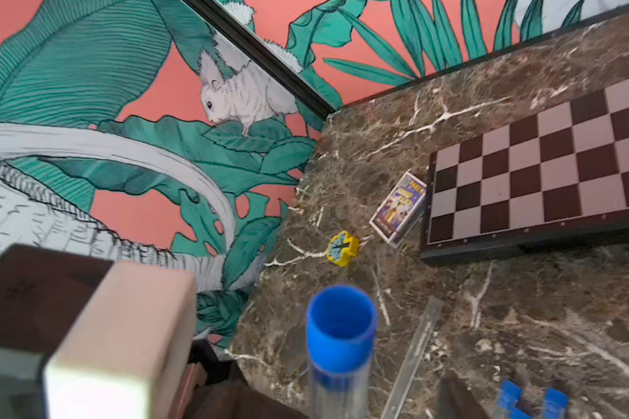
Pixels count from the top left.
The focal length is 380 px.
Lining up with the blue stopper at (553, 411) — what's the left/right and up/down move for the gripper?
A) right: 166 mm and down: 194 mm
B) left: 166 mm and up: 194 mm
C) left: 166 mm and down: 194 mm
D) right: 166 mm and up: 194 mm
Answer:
A) right: 166 mm and down: 194 mm
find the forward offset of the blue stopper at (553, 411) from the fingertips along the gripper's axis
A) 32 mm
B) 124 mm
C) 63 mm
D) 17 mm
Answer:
B) 124 mm
